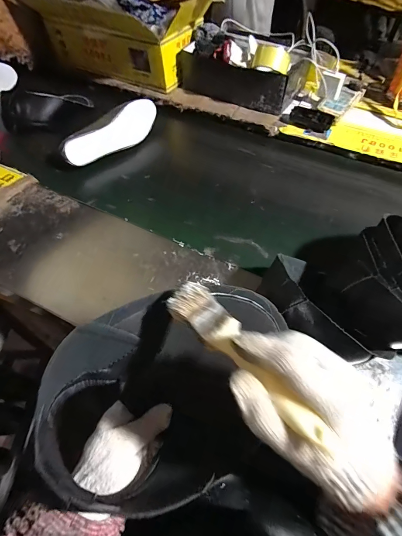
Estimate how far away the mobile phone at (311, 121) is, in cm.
79.0
